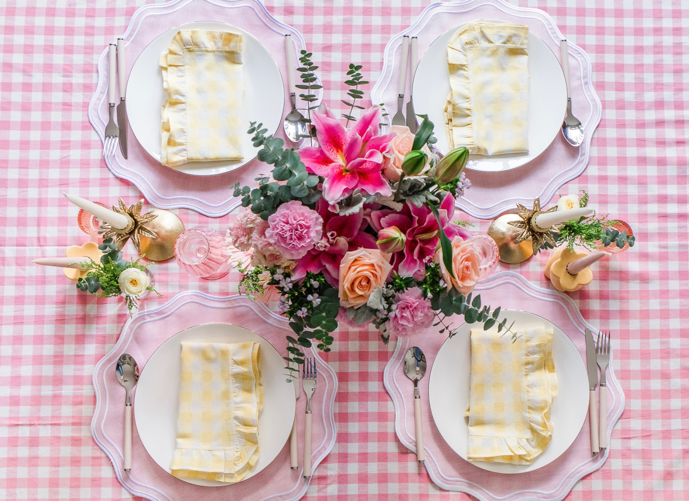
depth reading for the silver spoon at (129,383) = 1.2 m
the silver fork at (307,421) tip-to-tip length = 0.2 m
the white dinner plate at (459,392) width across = 0.3 m
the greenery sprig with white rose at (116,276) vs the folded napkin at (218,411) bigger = the folded napkin
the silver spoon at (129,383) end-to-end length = 0.2 m
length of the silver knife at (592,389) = 0.2 m
